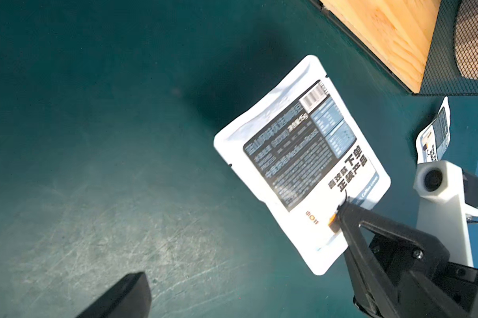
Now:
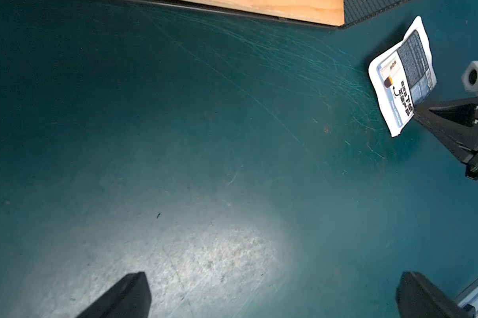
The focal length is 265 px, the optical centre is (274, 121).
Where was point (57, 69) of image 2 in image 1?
[302, 48]
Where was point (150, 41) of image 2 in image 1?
[338, 55]
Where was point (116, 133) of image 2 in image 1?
hidden
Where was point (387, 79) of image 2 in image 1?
[425, 145]
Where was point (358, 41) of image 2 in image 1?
[416, 108]
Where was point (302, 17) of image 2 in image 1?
[402, 78]
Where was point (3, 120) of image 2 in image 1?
[275, 63]
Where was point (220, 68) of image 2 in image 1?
[357, 87]
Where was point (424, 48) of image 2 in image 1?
[446, 132]
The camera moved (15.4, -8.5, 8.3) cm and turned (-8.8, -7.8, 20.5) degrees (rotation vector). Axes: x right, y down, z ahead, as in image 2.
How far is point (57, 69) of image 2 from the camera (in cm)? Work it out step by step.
Match in image 1: (302, 48)
Lens distortion: small, but non-square pixels can throw off triangulation
Depth ≈ 15.3 cm
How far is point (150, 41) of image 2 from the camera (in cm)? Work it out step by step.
Match in image 1: (338, 55)
Lens distortion: small, but non-square pixels can throw off triangulation
Depth ≈ 17.8 cm
